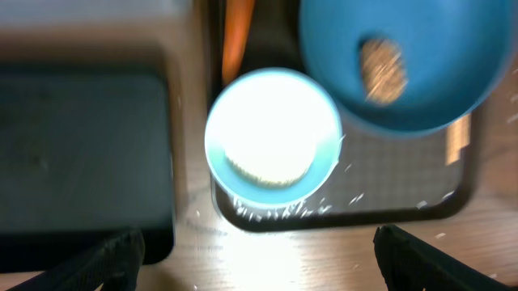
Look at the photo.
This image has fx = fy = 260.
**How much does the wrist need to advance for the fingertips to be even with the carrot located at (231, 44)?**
18.8 centimeters

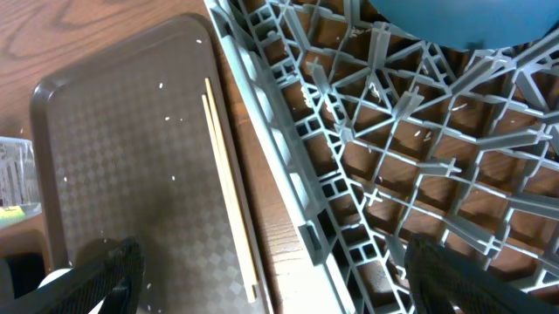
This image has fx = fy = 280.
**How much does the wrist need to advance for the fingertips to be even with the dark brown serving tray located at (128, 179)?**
24.5 centimeters

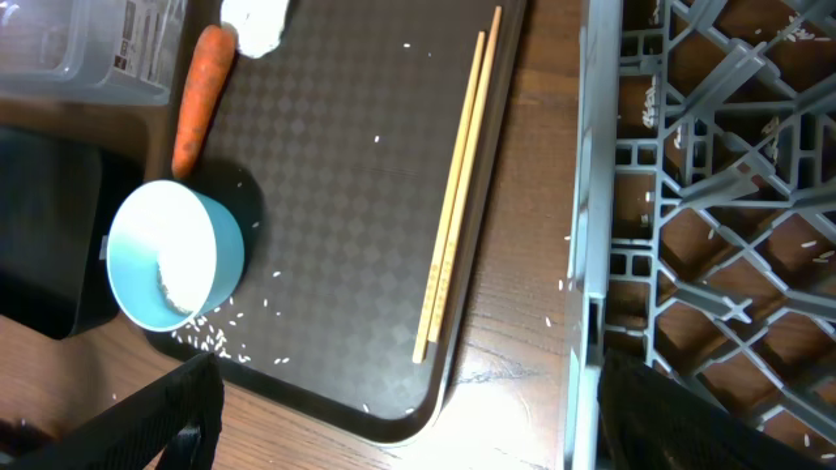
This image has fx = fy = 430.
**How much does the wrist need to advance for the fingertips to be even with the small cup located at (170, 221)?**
26.9 centimeters

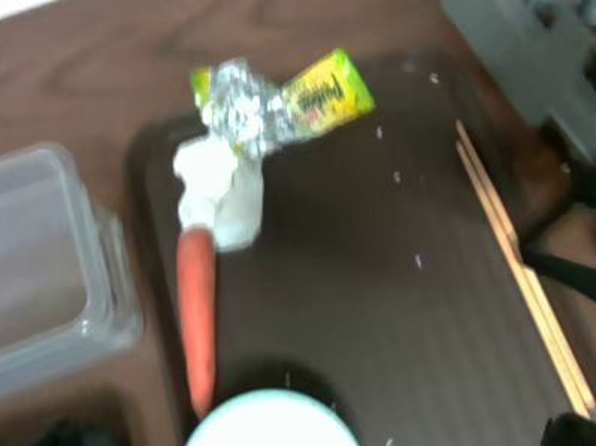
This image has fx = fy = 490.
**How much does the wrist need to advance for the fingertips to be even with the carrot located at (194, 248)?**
26.1 centimeters

